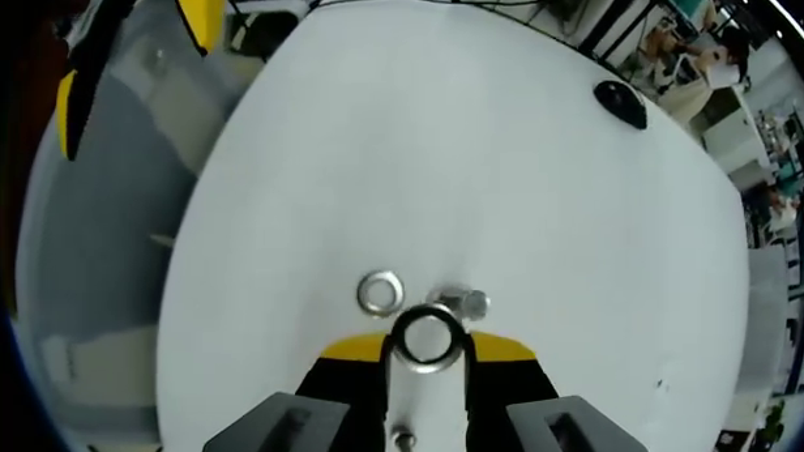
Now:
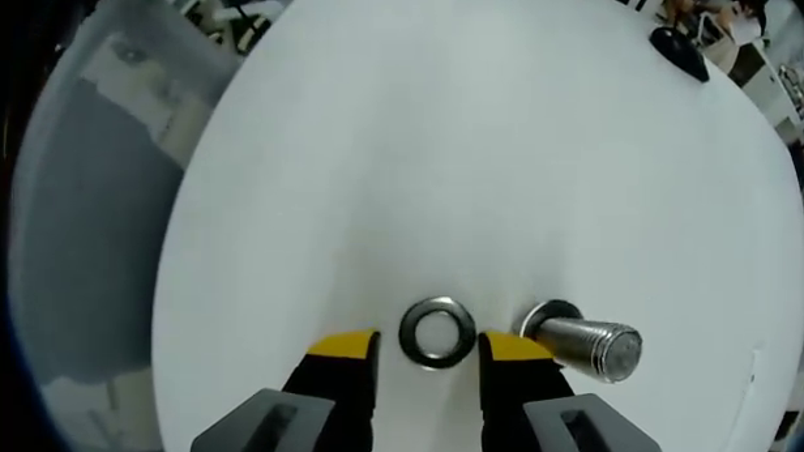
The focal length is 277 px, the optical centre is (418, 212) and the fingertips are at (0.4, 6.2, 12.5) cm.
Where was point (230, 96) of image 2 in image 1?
[243, 112]
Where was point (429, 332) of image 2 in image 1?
[374, 294]
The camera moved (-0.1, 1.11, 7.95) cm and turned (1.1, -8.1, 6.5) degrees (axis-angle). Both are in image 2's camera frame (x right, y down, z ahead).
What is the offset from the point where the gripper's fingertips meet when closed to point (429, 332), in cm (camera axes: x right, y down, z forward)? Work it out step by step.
Same point in image 1: (374, 294)
Lens distortion: small
Corrected for the turn = (374, 294) rotated by (-1.1, 8.1, -6.5) degrees = (423, 301)
Parallax in y = 301 - 332 = -31 px
Pixels from centre = 301 - 212 = 89 px
Depth = (focal length * move down - pixels from centre * move ahead) / parallax = (277 * 1.11 - 89 * 7.95) / (-31) = (307.47 - 707.55) / (-31) = -400.08 / (-31) = 12.9 cm
Right of the camera: about 0.5 cm
Down from the camera: about 6.0 cm
Offset = (right, down, depth) - fingertips = (0.5, 6.0, 12.9) - (0.4, 6.2, 12.5) = (0.1, -0.2, 0.4) cm
Would the fingertips close on that exact spot? yes
